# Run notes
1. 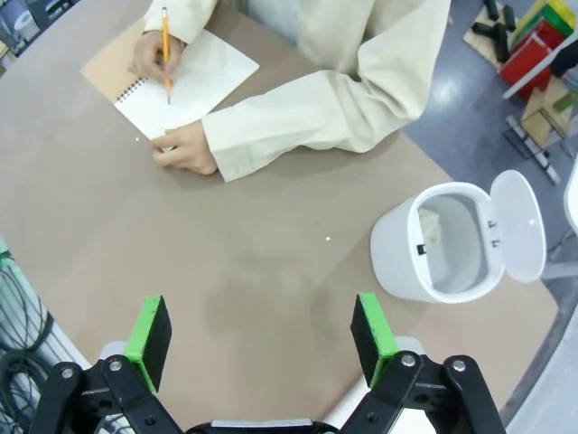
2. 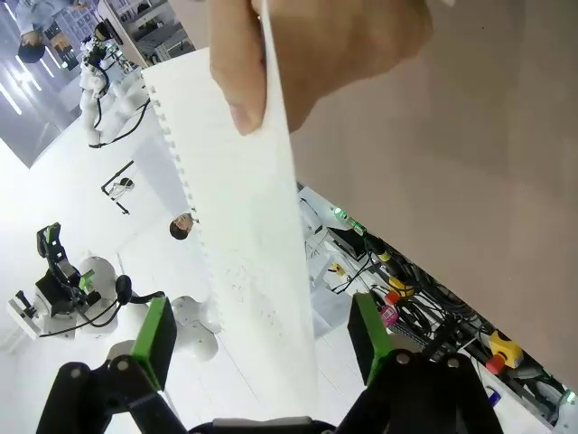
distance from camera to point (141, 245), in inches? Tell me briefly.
Somewhere near 119.6in.
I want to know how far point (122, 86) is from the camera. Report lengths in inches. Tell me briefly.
Estimated at 82.8in.
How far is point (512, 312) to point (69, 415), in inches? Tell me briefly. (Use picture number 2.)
Just about 16.5in.
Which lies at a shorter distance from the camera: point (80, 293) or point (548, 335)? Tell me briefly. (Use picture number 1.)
It's point (80, 293).
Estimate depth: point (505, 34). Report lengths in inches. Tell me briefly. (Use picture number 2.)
About 5.4in.
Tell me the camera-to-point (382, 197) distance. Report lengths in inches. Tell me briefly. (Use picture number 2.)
17.1in or so.
